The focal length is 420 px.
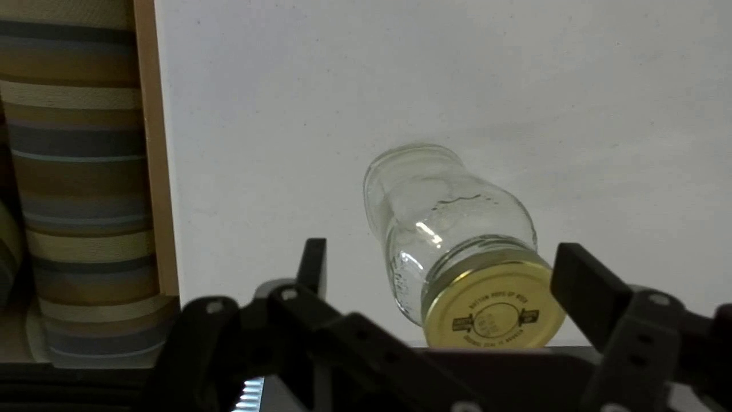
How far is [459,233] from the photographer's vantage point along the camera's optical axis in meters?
0.199

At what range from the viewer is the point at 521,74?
0.325 meters

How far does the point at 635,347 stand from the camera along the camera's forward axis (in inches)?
3.47

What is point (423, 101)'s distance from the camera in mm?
324

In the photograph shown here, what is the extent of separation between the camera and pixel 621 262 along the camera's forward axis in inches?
15.73

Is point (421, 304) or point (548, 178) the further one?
point (548, 178)

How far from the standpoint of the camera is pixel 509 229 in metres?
0.201

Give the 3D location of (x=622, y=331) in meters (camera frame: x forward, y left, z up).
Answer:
(0.094, -0.057, -0.027)

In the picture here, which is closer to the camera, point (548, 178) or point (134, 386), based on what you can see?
point (548, 178)

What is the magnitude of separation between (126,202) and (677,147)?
1.593 ft

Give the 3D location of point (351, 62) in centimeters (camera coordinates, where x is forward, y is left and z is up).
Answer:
(30.8, 1.1, 10.7)

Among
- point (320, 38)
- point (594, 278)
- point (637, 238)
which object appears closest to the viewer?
point (594, 278)

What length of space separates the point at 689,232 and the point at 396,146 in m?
0.295

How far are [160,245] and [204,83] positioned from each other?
160mm

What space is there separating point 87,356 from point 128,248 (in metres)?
0.134

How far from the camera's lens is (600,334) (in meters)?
0.131

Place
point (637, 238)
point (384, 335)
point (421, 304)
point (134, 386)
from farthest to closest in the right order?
point (134, 386)
point (637, 238)
point (421, 304)
point (384, 335)

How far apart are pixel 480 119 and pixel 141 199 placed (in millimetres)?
303

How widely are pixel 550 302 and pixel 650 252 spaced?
284 mm

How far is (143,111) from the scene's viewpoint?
34.2 centimetres

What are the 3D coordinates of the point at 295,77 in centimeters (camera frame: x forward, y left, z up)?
(30.7, 5.2, 9.6)

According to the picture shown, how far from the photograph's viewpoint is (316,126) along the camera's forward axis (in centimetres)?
32.2
